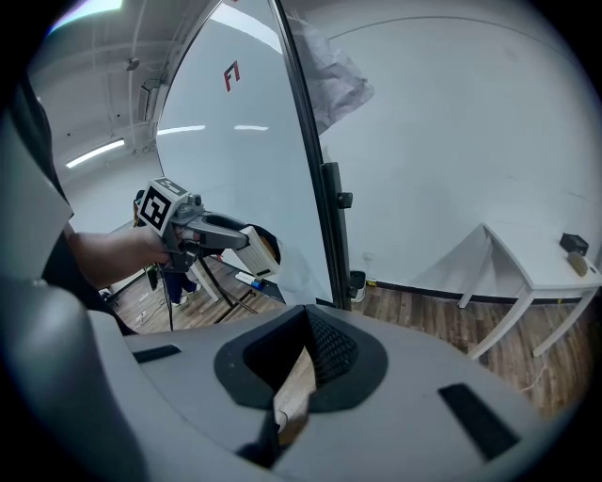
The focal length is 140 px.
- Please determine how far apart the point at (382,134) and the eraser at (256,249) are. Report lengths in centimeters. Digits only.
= 104.9
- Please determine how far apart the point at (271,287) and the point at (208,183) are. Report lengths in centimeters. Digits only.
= 41.0
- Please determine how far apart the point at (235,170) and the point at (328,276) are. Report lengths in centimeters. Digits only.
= 32.9
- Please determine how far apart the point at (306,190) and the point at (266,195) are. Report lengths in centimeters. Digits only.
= 9.8
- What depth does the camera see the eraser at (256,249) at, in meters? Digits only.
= 0.245
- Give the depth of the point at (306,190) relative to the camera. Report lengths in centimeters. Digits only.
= 23.3
